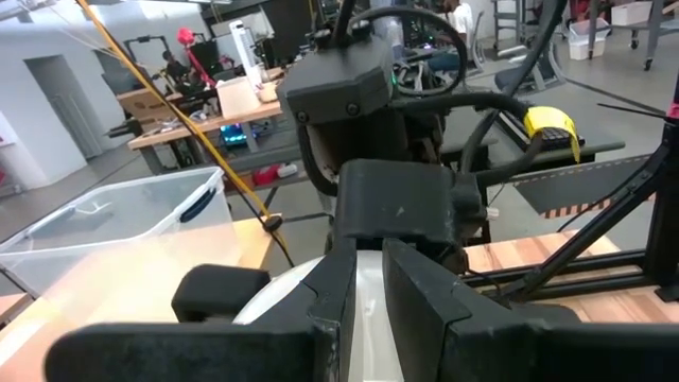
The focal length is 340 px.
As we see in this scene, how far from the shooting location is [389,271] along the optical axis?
0.308 ft

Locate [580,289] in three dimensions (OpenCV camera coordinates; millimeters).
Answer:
(424, 168, 606)

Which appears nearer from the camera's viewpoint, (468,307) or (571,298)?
(468,307)

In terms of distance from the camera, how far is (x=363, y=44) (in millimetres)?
188

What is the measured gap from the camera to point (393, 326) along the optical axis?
9.5 centimetres

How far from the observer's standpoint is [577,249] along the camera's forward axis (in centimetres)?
59.1

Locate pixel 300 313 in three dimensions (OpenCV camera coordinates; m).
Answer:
(-0.007, 0.021, 0.060)

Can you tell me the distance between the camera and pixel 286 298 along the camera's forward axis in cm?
6.6

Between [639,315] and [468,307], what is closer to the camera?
[468,307]

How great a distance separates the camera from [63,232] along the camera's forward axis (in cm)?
73.8

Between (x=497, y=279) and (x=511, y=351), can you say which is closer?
(x=511, y=351)

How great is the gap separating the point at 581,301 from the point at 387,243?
66.7cm

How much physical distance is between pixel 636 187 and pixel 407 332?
0.67 meters

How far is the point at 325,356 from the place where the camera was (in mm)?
40

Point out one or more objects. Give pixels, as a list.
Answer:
- lightbulb [270, 298]
- white bulb [366, 309]

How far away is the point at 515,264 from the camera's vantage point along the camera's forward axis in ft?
2.29

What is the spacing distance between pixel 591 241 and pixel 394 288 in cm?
64.0
